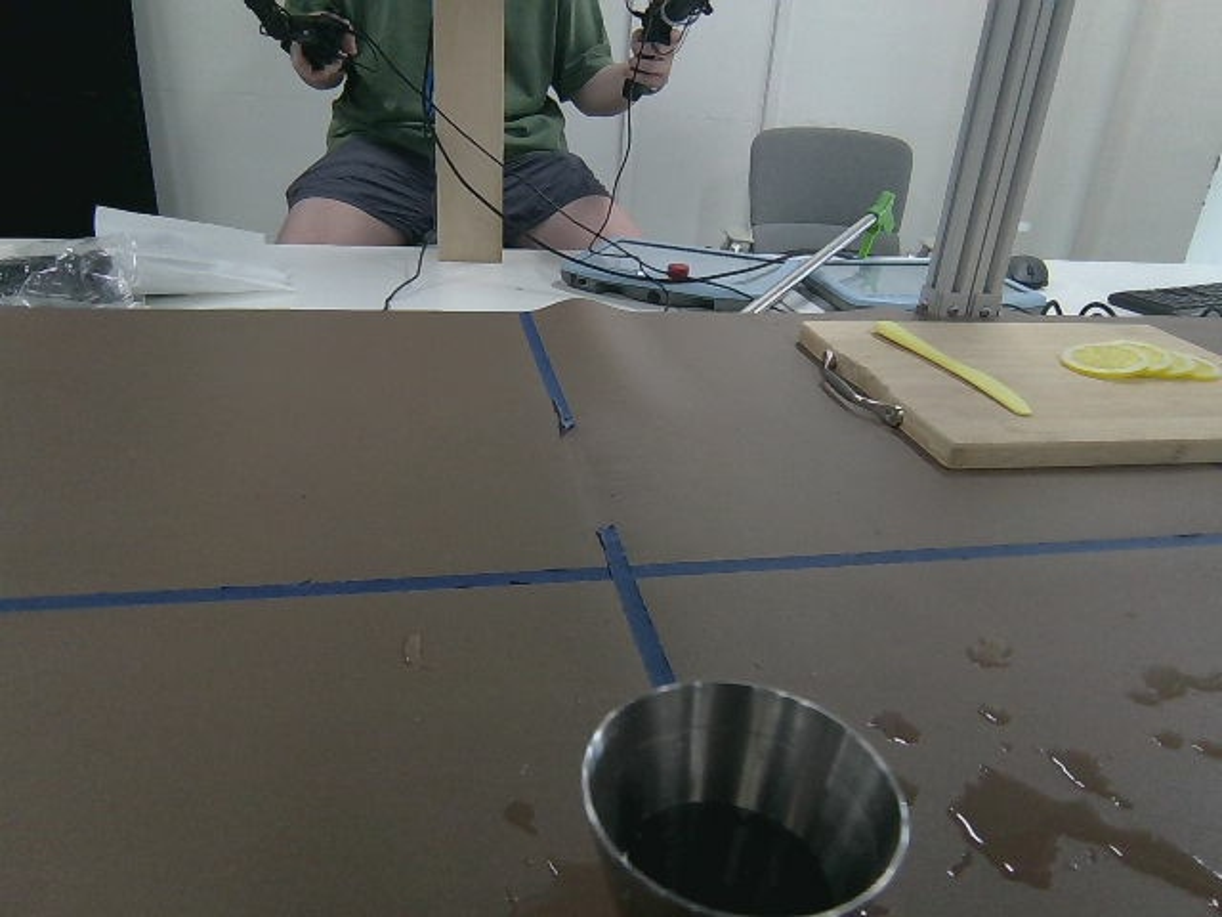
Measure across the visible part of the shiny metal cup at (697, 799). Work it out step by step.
Real size ≈ 5.5 cm
Edges: (585, 799), (902, 799)
Apparent size = 902 − 585 = 317 px
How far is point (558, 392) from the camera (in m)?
0.58
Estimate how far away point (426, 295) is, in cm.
113.7
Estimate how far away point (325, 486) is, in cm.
45.0
